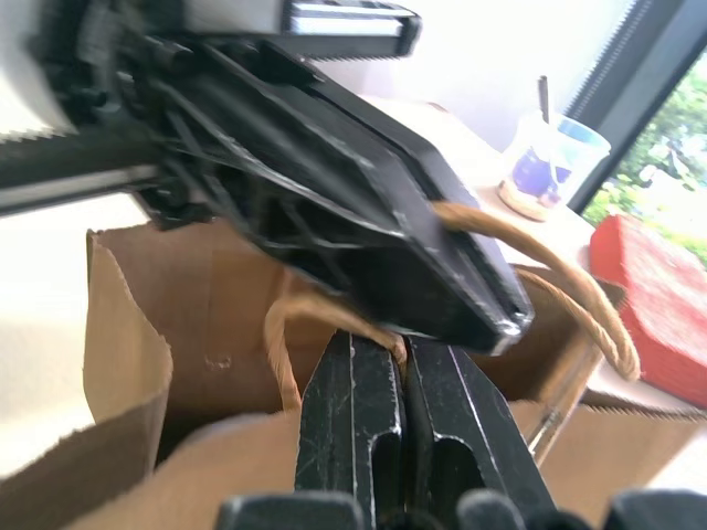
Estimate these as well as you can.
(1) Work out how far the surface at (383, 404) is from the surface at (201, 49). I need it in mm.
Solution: 73 millimeters.
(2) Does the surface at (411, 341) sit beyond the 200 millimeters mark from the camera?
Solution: No.
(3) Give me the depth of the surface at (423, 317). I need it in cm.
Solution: 7.4 centimeters.
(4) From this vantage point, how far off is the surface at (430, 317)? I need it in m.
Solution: 0.074 meters.
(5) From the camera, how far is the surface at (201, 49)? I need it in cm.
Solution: 8.3 centimeters.
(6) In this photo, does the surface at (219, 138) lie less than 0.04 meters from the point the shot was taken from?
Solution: No.
